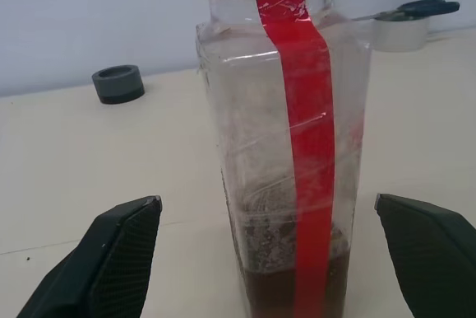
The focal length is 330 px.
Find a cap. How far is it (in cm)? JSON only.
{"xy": [117, 84], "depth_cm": 43.8}
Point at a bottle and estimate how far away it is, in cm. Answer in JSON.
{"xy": [284, 63], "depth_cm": 8.0}
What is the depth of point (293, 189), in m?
0.099
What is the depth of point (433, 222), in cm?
7.4
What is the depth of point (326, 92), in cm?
8.4
